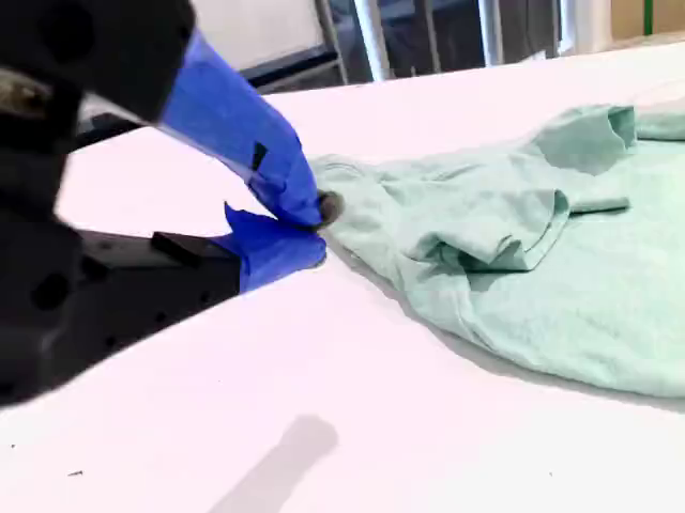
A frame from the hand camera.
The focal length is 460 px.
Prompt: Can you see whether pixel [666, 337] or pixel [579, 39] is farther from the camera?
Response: Pixel [579, 39].

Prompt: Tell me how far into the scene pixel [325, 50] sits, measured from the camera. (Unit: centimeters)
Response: 142.6 centimetres.

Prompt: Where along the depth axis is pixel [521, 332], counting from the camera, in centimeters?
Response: 13.0 centimetres.

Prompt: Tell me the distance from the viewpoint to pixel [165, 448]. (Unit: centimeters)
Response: 13.2 centimetres.

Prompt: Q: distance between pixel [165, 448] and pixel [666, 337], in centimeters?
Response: 13.7 centimetres.

